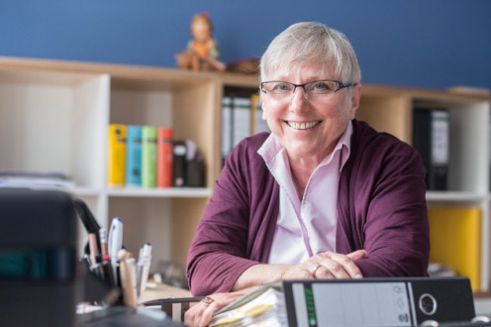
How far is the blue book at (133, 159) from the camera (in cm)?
305.3
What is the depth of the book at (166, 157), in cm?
310.0
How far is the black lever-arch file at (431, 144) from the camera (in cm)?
359.2
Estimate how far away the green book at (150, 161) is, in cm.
307.4
